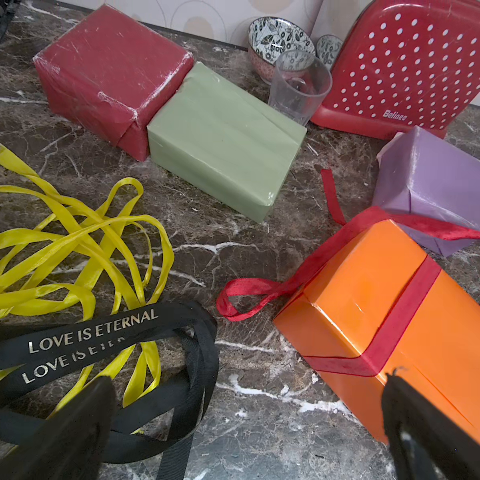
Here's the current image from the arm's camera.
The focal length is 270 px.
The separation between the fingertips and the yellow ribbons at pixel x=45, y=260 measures 11.0 in.
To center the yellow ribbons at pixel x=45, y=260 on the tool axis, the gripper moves 8.2 in to the left and 2.2 in down.
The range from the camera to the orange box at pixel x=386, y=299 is 9.8 in.
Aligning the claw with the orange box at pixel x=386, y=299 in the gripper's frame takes 5.1 in to the right and 2.8 in down.
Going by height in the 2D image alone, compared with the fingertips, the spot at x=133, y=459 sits lower.
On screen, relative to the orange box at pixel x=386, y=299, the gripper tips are lower.
